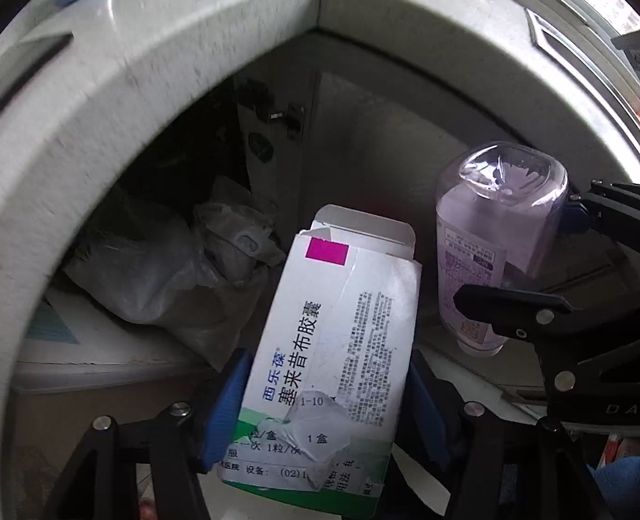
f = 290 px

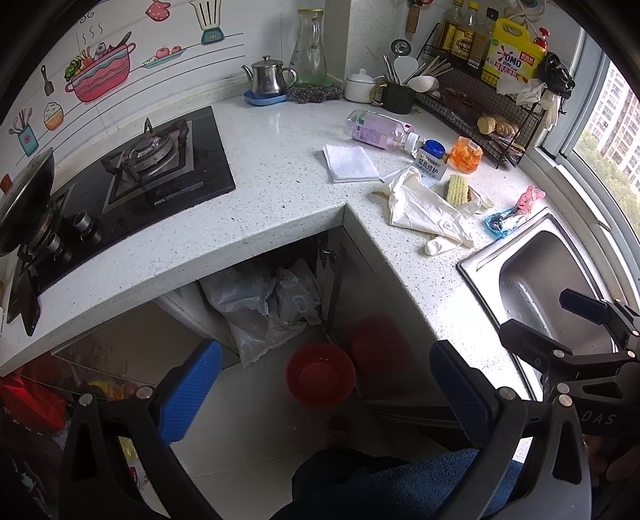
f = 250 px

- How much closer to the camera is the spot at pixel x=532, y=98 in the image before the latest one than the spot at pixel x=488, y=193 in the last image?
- 25.6 cm.
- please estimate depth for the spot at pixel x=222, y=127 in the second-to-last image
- 40.2 cm.
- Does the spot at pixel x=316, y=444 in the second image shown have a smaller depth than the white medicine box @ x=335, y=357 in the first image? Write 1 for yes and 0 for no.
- 0
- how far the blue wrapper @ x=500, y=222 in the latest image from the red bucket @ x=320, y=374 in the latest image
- 77.9 cm.
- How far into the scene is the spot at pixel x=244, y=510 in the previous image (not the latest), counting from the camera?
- 58.5 cm.
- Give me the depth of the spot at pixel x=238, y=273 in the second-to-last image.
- 63.8 cm.
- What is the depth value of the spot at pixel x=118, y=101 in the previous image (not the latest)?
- 7.9 cm.
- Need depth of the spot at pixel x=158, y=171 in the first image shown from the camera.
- 39.1 cm.
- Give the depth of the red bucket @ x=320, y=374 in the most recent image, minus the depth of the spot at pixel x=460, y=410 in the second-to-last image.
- 79.2 cm.
